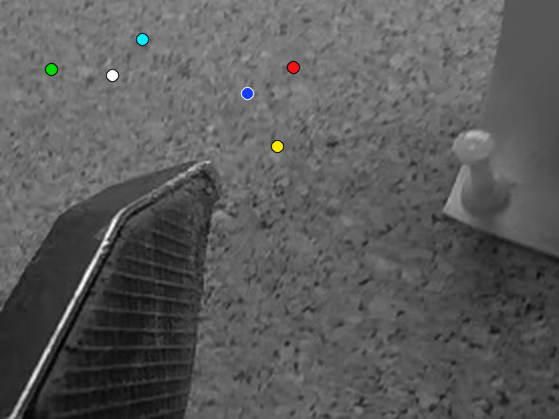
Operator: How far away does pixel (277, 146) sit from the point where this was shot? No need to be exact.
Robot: 14 cm
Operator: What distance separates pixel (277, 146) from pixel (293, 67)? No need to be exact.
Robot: 2 cm
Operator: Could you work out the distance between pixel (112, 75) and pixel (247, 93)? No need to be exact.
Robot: 3 cm
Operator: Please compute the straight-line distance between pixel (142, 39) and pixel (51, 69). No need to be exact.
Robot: 2 cm
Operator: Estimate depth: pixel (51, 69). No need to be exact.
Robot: 17 cm
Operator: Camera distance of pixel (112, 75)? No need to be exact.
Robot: 16 cm
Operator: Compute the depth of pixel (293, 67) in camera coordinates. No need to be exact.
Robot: 15 cm
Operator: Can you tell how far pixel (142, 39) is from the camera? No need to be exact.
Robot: 16 cm
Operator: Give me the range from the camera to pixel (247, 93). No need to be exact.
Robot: 15 cm
